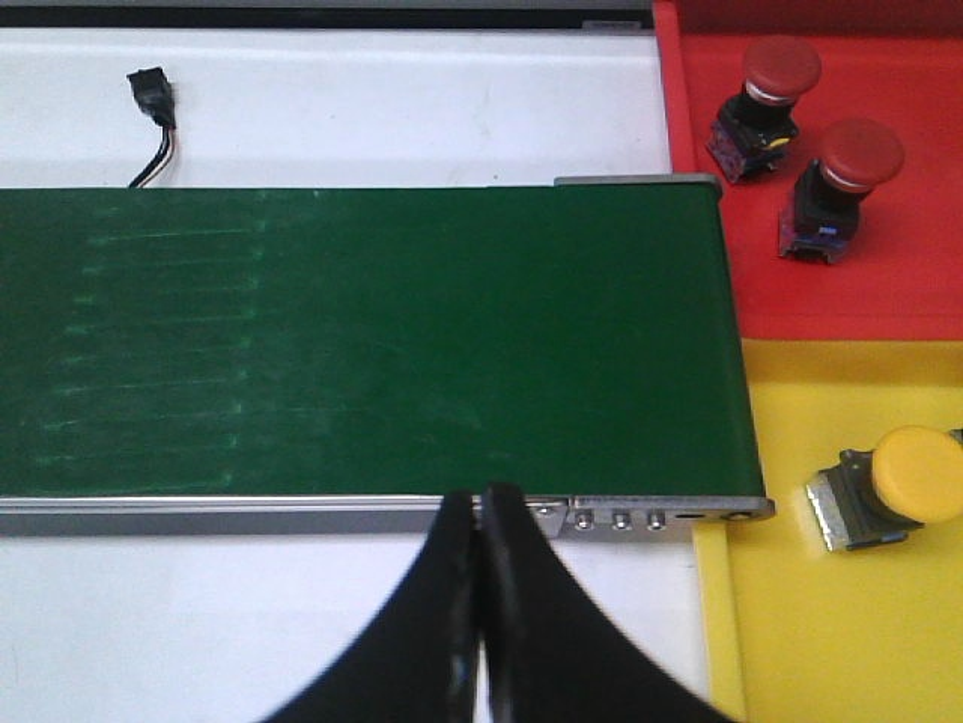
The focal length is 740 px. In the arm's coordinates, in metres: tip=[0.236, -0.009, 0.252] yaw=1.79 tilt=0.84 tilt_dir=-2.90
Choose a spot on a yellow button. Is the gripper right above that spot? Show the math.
Yellow button: at (918, 460)
Going straight down, the gripper lands at: (510, 669)
Gap right in the image ≈ 0.159 m
Gap up in the image ≈ 0.066 m
Image right, in the arm's axes = (cos(yaw), sin(yaw)) = (cos(1.79), sin(1.79)) = (-0.217, 0.976)
Image up, in the arm's axes = (-sin(yaw), cos(yaw)) = (-0.976, -0.217)
Move = gap right * image right + gap up * image up = 0.159 * (-0.217, 0.976) + 0.066 * (-0.976, -0.217) = (-0.099, 0.141) m
Target = tip + move = (0.236, -0.009) + (-0.099, 0.141) = (0.137, 0.132) m
Length of the move = sqrt((-0.099)^2 + 0.141^2) = 0.172 m
Lined up (within 0.02 m)? 0.172 >= 0.02, so no
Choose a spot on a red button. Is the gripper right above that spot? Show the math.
Red button: at (780, 64)
Going straight down, the gripper lands at: (510, 669)
Gap right in the image ≈ 0.144 m
Gap up in the image ≈ 0.269 m
Image right, in the arm's axes = (cos(yaw), sin(yaw)) = (cos(1.79), sin(1.79)) = (-0.217, 0.976)
Image up, in the arm's axes = (-sin(yaw), cos(yaw)) = (-0.976, -0.217)
Move = gap right * image right + gap up * image up = 0.144 * (-0.217, 0.976) + 0.269 * (-0.976, -0.217) = (-0.294, 0.082) m
Target = tip + move = (0.236, -0.009) + (-0.294, 0.082) = (-0.058, 0.073) m
Length of the move = sqrt((-0.294)^2 + 0.082^2) = 0.305 m
Lined up (within 0.02 m)? 0.305 >= 0.02, so no
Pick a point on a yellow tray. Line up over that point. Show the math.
Yellow tray: at (823, 636)
Going straight down, the gripper lands at: (510, 669)
Gap right in the image ≈ 0.139 m
Gap up in the image ≈ 0.011 m
Image right, in the arm's axes = (cos(yaw), sin(yaw)) = (cos(1.79), sin(1.79)) = (-0.217, 0.976)
Image up, in the arm's axes = (-sin(yaw), cos(yaw)) = (-0.976, -0.217)
Move = gap right * image right + gap up * image up = 0.139 * (-0.217, 0.976) + 0.011 * (-0.976, -0.217) = (-0.041, 0.133) m
Target = tip + move = (0.236, -0.009) + (-0.041, 0.133) = (0.195, 0.124) m
Length of the move = sqrt((-0.041)^2 + 0.133^2) = 0.139 m
Lined up before the move (within 0.02 m)? 0.139 >= 0.02, so no
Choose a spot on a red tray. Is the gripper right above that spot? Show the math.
Red tray: at (897, 285)
Going straight down, the gripper lands at: (510, 669)
Gap right in the image ≈ 0.215 m
Gap up in the image ≈ 0.187 m
Image right, in the arm's axes = (cos(yaw), sin(yaw)) = (cos(1.79), sin(1.79)) = (-0.217, 0.976)
Image up, in the arm's axes = (-sin(yaw), cos(yaw)) = (-0.976, -0.217)
Move = gap right * image right + gap up * image up = 0.215 * (-0.217, 0.976) + 0.187 * (-0.976, -0.217) = (-0.229, 0.169) m
Target = tip + move = (0.236, -0.009) + (-0.229, 0.169) = (0.007, 0.160) m
Length of the move = sqrt((-0.229)^2 + 0.169^2) = 0.285 m
Lined up (within 0.02 m)? 0.285 >= 0.02, so no
